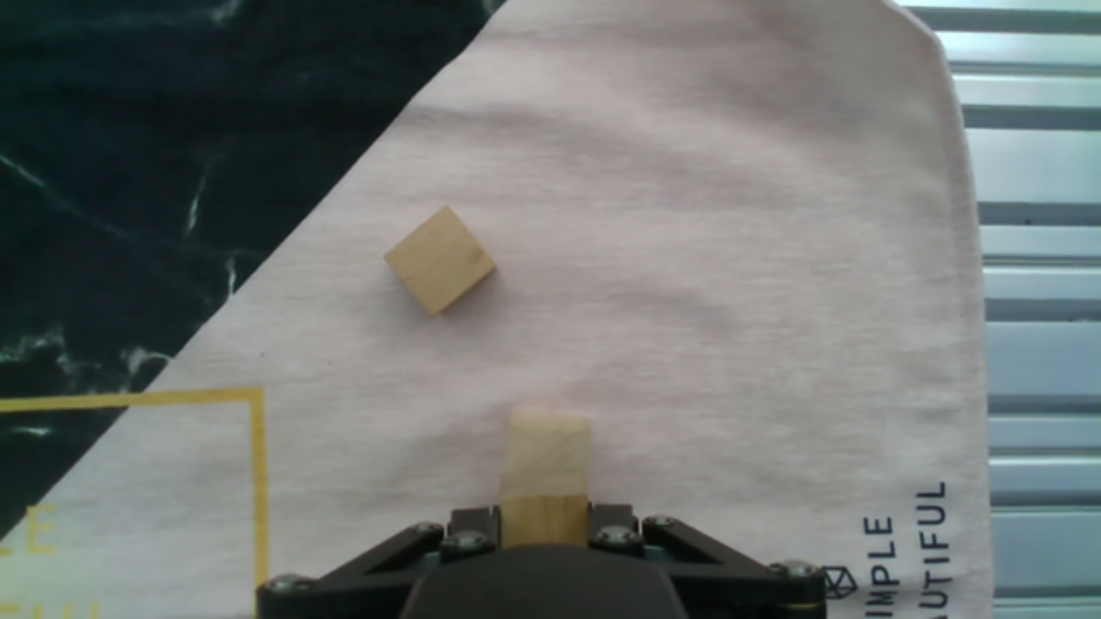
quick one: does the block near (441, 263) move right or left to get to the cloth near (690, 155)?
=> Right
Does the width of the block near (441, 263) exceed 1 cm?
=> Yes
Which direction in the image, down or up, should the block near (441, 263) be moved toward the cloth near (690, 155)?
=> Up
